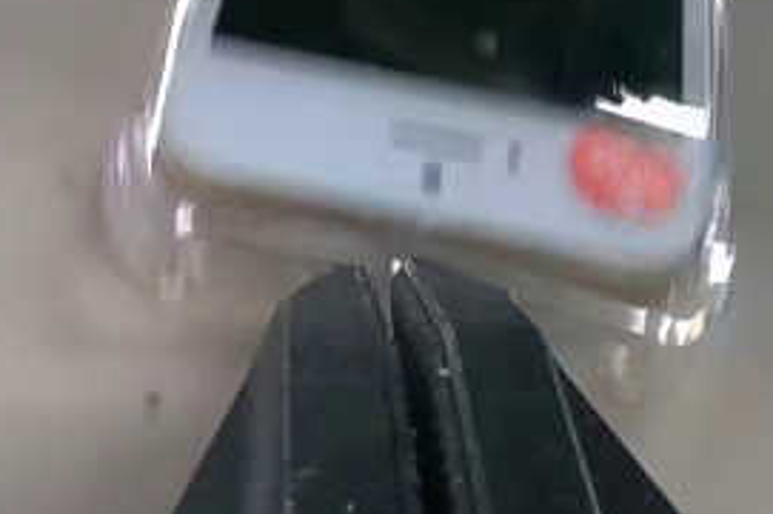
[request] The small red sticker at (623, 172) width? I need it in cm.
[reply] The estimated width of the small red sticker at (623, 172) is 1 cm.
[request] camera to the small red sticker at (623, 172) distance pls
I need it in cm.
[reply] The small red sticker at (623, 172) is at a depth of 11 cm.
